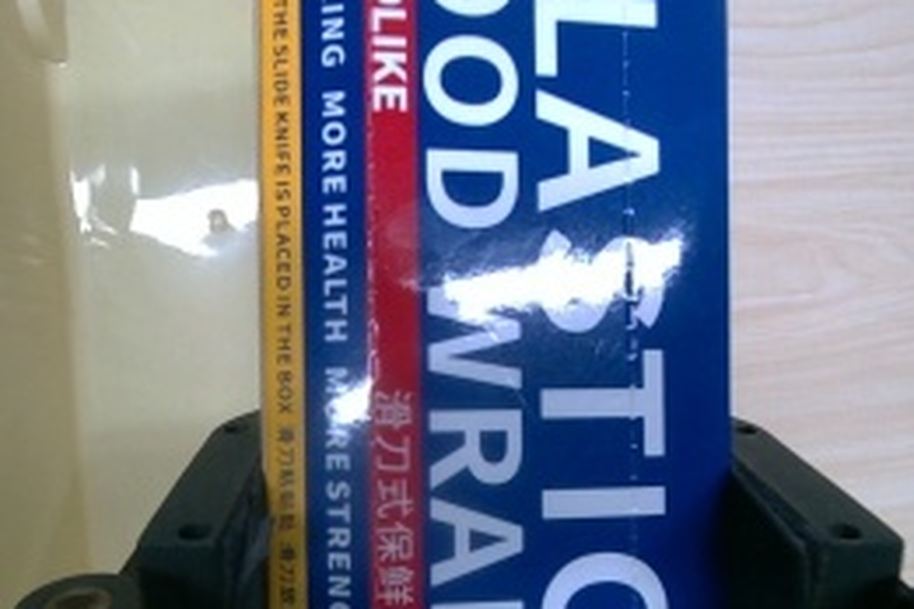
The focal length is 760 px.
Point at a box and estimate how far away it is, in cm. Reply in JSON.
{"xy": [495, 376], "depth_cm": 8.5}
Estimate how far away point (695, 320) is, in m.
0.088
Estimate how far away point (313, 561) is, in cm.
8.3
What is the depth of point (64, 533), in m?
0.320
